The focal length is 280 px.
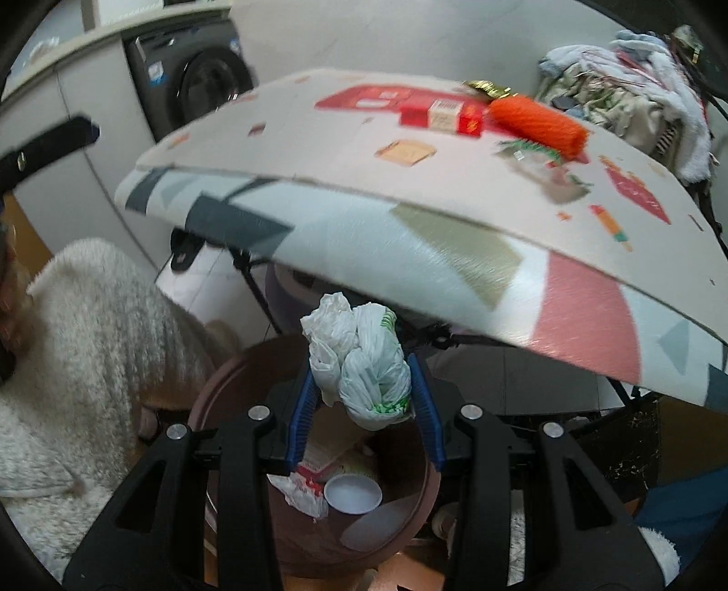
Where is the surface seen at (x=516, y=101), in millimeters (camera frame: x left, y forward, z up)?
(-185, 245, 232)

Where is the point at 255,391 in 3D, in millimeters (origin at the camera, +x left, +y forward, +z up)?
(136, 315, -125)

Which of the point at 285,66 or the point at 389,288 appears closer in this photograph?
the point at 389,288

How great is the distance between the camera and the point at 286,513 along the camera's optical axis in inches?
12.07

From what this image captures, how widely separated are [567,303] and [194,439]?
0.179m

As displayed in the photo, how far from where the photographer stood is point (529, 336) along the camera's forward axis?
0.415 feet

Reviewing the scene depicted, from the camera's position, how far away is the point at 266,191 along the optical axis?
0.201 meters

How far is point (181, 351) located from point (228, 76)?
120.3 cm

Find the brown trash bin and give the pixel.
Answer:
(400, 537)

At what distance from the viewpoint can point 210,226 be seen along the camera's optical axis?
0.195 metres

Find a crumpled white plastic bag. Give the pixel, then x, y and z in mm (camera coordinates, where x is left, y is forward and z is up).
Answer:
[359,359], at (2, 104, -26)

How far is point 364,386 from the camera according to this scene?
0.101 metres

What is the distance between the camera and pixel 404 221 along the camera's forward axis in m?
0.167

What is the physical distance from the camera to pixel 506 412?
0.543 metres

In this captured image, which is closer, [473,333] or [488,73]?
[473,333]

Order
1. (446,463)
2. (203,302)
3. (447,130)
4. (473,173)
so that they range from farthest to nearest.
(203,302), (447,130), (473,173), (446,463)

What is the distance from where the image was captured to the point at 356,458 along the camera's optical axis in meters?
0.386

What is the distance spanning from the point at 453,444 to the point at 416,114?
0.294 meters

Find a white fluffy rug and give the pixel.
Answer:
(68, 346)

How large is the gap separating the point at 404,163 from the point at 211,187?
0.174 m
